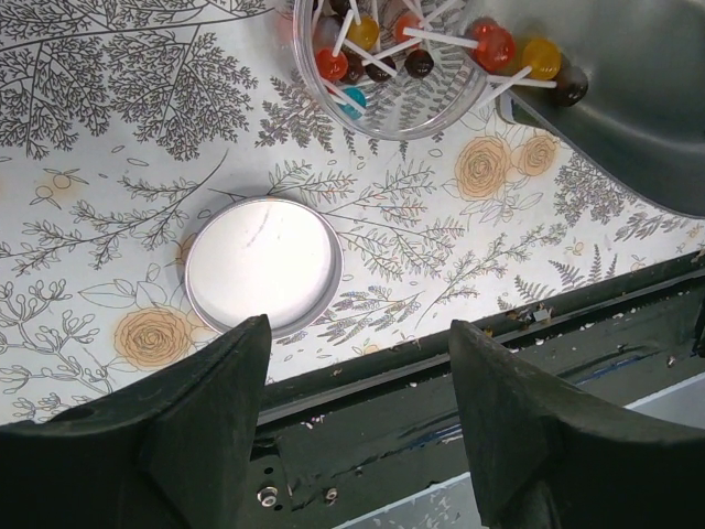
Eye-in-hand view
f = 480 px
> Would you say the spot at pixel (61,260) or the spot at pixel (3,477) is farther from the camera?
That's the spot at pixel (61,260).
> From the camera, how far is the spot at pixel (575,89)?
The camera is 19.0 cm from the spot at pixel (575,89).
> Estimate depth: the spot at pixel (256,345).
I'd say 13.0 cm.
